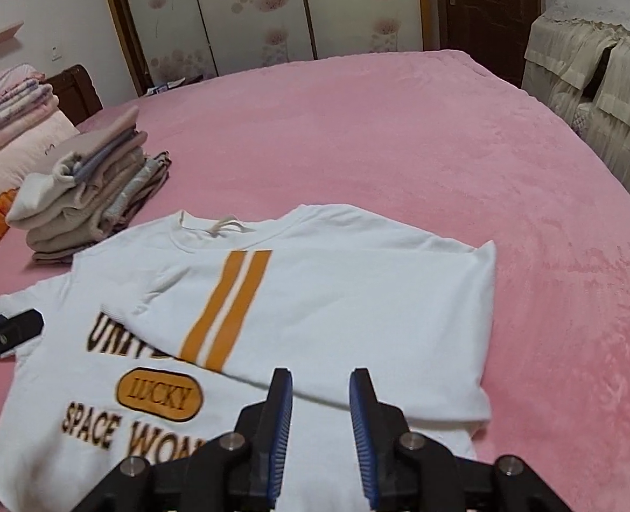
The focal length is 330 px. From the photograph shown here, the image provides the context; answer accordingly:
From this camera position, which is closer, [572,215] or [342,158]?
[572,215]

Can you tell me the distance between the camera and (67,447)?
209 millimetres

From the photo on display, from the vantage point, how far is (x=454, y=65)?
37.51 inches

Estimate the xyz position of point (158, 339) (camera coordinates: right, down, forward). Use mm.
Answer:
(-151, 77, 284)

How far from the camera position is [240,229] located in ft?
1.283

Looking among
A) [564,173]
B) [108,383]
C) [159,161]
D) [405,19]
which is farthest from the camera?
[405,19]

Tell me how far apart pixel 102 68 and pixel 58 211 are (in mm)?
2117

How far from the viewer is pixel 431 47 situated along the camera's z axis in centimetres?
173.1

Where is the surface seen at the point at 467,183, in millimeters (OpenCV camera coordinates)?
(195, -97, 388)

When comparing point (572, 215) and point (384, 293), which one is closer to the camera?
point (384, 293)

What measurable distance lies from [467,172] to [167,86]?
2.023 m

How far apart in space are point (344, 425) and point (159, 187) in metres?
0.545

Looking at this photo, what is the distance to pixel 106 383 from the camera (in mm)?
258

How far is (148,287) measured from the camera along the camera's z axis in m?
0.346

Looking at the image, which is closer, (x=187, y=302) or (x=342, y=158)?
(x=187, y=302)

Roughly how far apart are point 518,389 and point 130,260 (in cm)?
45.5

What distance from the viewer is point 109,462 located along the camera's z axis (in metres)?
0.196

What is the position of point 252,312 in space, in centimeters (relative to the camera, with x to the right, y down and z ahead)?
(-5.7, 5.1, 29.2)

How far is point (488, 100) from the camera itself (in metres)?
0.626

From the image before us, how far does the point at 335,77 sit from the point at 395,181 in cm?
70.6

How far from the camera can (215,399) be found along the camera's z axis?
9.20 inches

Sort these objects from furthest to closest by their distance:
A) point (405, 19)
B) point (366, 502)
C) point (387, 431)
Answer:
1. point (405, 19)
2. point (366, 502)
3. point (387, 431)

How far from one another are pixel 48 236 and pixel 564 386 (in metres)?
0.734
